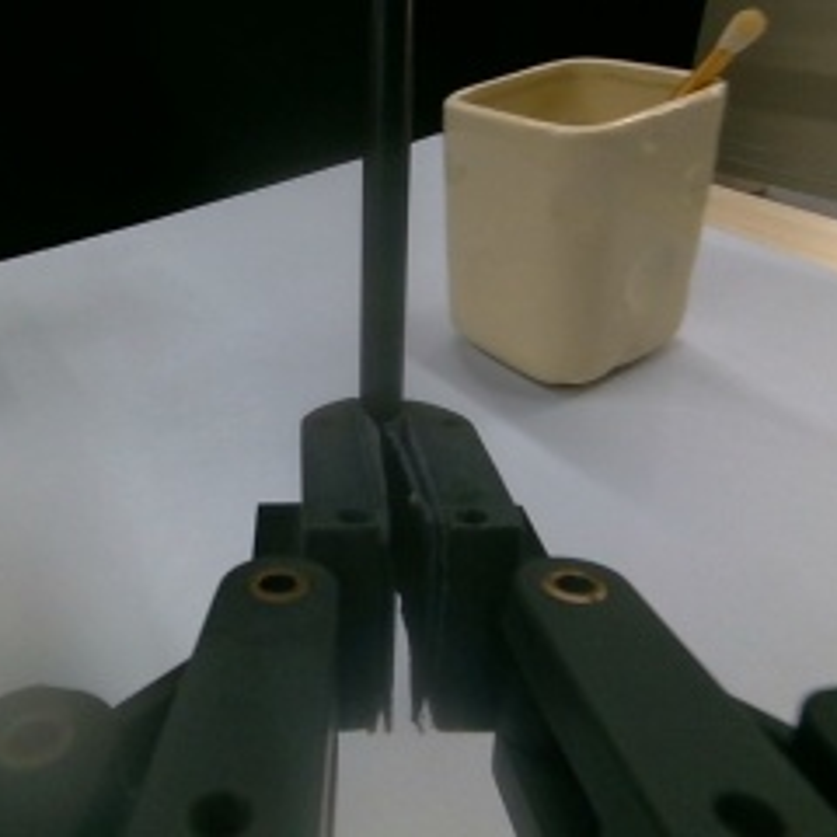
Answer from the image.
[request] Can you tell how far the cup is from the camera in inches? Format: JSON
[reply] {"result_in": 9.9}
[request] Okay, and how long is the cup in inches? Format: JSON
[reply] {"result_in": 5.4}
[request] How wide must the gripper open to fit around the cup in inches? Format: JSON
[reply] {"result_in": 3.8}
